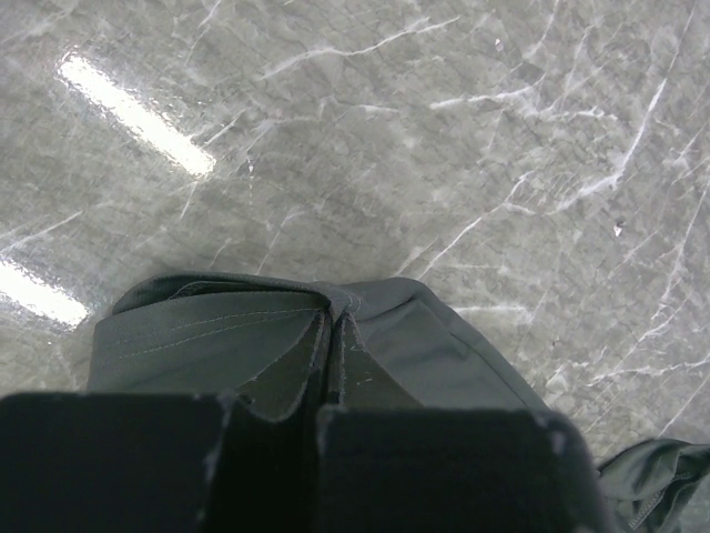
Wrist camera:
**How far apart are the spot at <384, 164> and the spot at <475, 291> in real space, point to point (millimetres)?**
106 millimetres.

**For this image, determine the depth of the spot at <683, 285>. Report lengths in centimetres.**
39.0 centimetres.

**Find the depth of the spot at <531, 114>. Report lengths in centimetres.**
29.2 centimetres.

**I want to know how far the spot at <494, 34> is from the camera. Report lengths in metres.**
0.271 metres.

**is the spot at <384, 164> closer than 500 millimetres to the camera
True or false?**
True.

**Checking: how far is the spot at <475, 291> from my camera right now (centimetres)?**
29.1 centimetres.

